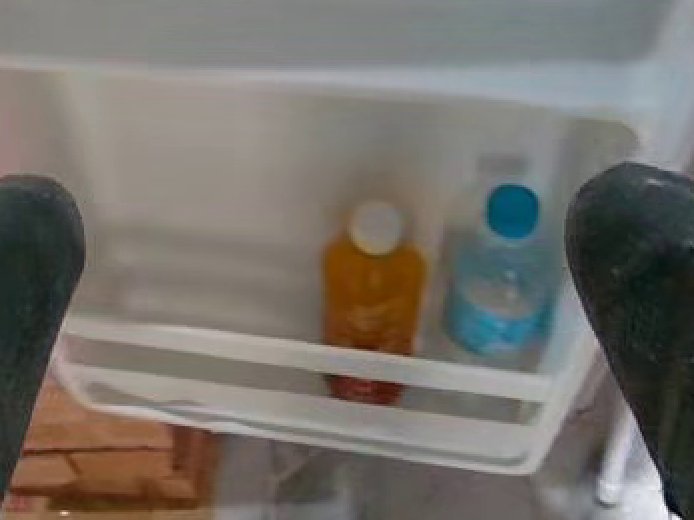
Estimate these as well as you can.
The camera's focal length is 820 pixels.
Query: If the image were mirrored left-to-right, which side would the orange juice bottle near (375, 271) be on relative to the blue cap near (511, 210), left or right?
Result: right
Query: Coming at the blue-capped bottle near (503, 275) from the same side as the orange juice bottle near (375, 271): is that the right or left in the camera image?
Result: left
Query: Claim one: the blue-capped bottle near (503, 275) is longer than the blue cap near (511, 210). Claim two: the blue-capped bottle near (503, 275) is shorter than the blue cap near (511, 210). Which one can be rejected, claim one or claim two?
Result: claim two
